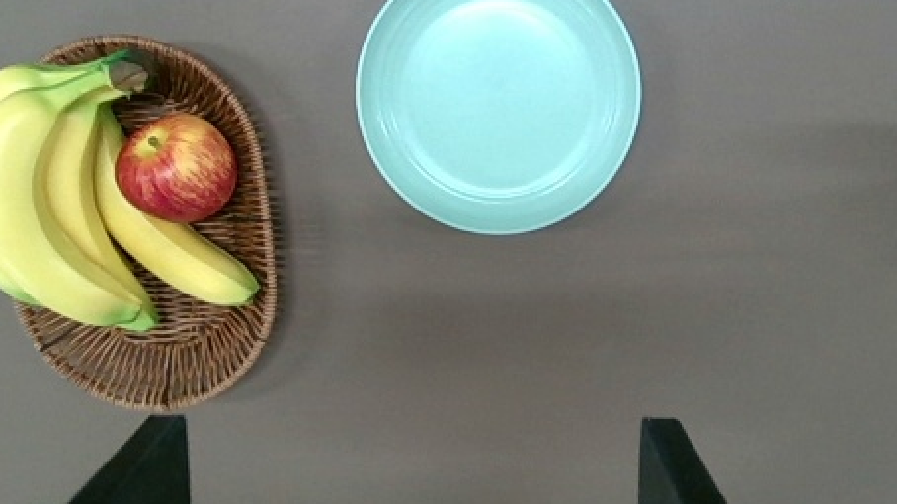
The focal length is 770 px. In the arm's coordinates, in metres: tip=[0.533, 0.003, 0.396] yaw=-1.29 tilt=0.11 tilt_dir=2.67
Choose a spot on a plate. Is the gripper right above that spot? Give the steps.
Plate: at (498, 93)
Where the gripper would land: (491, 139)
Offset right in the picture ≈ 0.005 m
Offset up in the picture ≈ 0.032 m
Picture right, in the arm's axes = (cos(yaw), sin(yaw)) = (cos(-1.29), sin(-1.29)) = (0.277, -0.961)
Picture up, in the arm's axes = (-sin(yaw), cos(yaw)) = (0.961, 0.277)
Move = offset right × picture right + offset up × picture up = 0.005 × (0.277, -0.961) + 0.032 × (0.961, 0.277) = (0.032, 0.004) m
New position = tip + move = (0.533, 0.003) + (0.032, 0.004) = (0.565, 0.007) m
Length of the move = √(0.032² + 0.004²) = 0.032 m
Lined up (within 0.02 m)? 0.032 ≥ 0.02, so no
